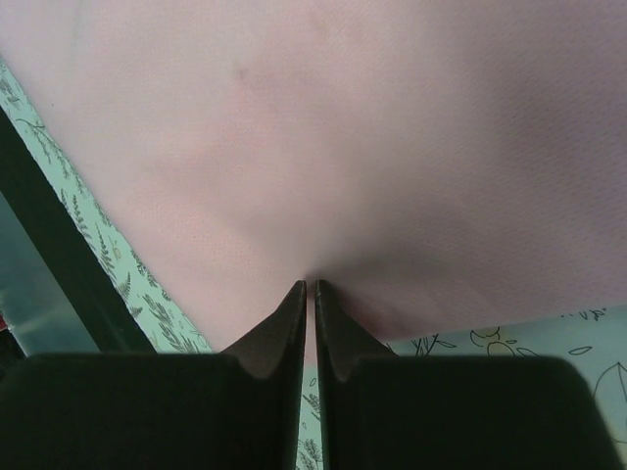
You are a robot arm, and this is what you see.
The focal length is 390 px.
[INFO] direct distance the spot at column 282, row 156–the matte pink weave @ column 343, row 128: 25 millimeters
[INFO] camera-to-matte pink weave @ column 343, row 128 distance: 108 millimeters
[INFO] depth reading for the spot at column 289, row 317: 105 millimeters
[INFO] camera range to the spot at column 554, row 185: 88 millimeters
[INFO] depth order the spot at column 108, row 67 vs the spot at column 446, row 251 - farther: The spot at column 108, row 67
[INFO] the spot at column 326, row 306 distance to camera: 114 millimeters
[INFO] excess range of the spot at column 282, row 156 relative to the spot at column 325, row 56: 22 millimeters
